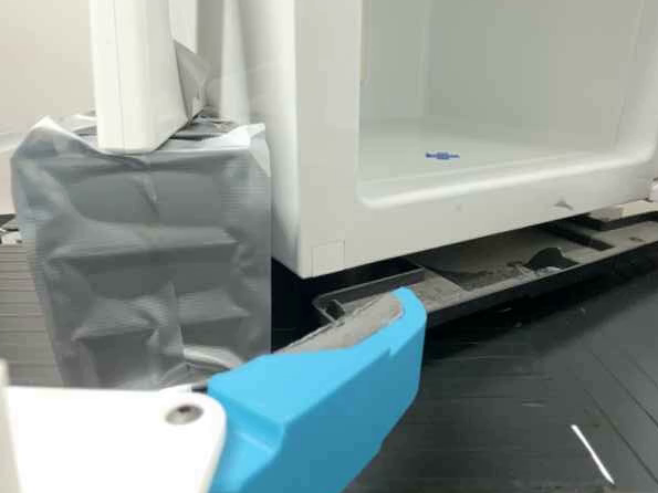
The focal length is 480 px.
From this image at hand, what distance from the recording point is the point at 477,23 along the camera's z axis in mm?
524

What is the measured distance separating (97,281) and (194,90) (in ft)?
0.32

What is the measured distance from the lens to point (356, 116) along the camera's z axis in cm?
23.4

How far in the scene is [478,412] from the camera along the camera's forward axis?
215mm

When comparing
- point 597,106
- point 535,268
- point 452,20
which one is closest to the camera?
point 535,268

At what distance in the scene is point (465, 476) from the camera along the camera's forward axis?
7.26 inches

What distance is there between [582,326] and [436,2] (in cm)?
46.0

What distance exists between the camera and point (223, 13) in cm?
26.3

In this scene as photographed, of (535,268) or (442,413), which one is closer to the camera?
(442,413)

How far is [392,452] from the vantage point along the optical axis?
19.7 cm

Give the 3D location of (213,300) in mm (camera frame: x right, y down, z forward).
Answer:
(-53, 25, 224)

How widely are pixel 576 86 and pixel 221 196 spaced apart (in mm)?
360

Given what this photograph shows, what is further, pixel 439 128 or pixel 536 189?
pixel 439 128

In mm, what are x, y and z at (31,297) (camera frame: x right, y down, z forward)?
(-201, 35, 336)

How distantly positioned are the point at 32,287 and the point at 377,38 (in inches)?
17.92

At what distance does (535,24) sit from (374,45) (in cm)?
19.5

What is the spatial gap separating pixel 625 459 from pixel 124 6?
253 mm

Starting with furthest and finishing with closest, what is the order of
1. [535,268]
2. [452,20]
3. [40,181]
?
[452,20]
[535,268]
[40,181]

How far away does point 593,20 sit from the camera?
0.40 m

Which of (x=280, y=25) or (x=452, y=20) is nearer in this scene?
(x=280, y=25)

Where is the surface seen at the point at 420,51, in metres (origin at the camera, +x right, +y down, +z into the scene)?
(0.116, -0.248, 0.606)

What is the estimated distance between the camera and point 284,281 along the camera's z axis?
1.007 ft

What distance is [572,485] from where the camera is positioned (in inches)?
7.03
